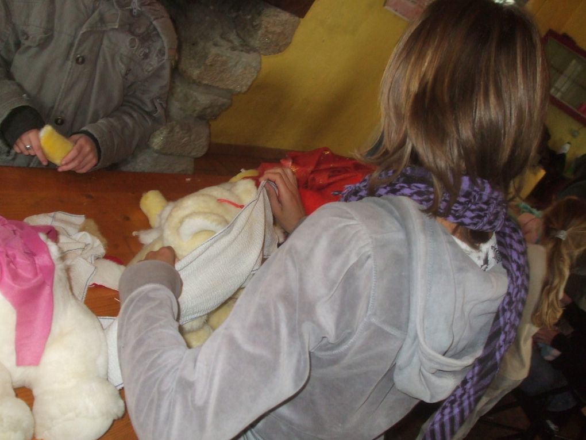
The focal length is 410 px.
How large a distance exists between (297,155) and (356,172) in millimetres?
203

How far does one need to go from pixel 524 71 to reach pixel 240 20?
136 cm

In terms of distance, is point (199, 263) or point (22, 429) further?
point (199, 263)

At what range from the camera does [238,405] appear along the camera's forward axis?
53 centimetres

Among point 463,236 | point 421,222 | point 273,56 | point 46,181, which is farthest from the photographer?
point 273,56

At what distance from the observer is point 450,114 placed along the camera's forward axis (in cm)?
62

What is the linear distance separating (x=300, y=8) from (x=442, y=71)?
4.15 ft

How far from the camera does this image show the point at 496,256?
76 cm

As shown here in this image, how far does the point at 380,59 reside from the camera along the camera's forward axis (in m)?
3.13

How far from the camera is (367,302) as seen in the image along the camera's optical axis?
55 cm

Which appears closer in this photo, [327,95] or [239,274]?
[239,274]

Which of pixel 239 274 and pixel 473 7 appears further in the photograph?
pixel 239 274

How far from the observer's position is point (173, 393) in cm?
55

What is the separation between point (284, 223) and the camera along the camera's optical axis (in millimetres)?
1113

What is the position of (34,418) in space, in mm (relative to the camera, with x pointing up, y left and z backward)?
(-300, 392, -627)

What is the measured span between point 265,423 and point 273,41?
1.48m

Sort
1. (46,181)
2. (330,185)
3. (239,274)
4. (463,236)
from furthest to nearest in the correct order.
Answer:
1. (330,185)
2. (46,181)
3. (239,274)
4. (463,236)

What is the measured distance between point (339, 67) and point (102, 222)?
235 cm

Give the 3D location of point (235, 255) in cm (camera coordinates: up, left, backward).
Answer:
(-8, 12, -90)

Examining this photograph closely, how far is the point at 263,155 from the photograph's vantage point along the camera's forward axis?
316 centimetres

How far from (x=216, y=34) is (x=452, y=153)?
1399 mm

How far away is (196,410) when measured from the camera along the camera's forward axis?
1.76 feet

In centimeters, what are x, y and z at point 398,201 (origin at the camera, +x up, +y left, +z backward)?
(3, -15, -60)
